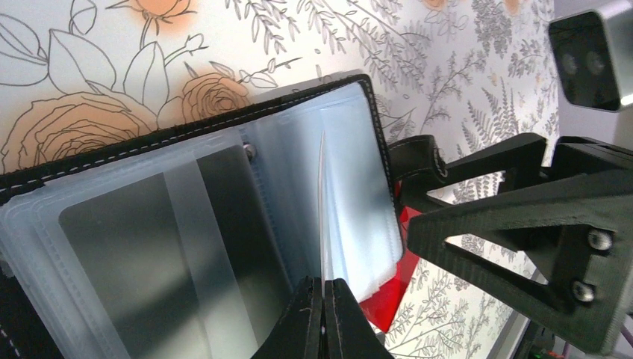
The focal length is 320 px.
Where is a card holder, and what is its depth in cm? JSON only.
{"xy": [168, 233], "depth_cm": 9.1}
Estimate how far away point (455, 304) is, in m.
0.246
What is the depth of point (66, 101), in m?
0.086
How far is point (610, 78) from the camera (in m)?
0.127
